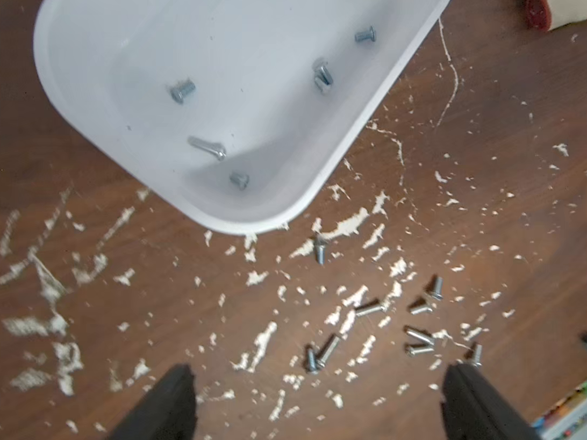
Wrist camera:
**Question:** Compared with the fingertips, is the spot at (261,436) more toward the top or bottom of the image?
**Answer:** bottom

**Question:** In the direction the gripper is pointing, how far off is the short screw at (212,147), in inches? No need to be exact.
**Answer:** about 7 inches

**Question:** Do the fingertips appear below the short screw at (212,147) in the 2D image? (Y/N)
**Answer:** Y

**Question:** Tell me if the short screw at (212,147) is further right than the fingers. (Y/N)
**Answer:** N

